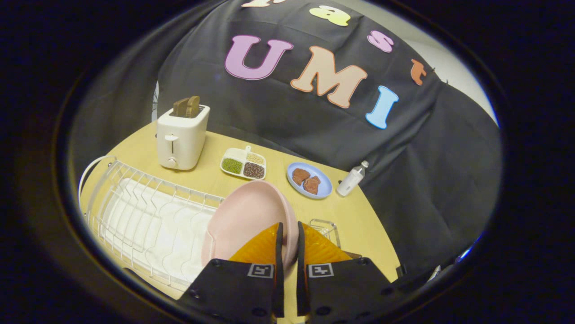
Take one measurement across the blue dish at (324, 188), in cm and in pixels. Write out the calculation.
Physical span ≈ 19.9 cm
Opposite edges: (287, 169), (331, 192)
Apparent span = √((331 - 287)² + (192 - 169)²) = 50 px
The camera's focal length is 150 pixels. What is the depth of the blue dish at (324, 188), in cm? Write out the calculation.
Depth = focal length · physical span / apparent span = 150 · 19.9 / 50 = 59.7 cm
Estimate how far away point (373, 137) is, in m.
0.77
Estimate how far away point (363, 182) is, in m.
0.95
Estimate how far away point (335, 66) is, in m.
0.54
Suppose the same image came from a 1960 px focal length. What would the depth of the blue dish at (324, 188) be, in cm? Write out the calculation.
Depth = focal length · physical span / apparent span = 1960 · 19.9 / 50 = 780.1 cm
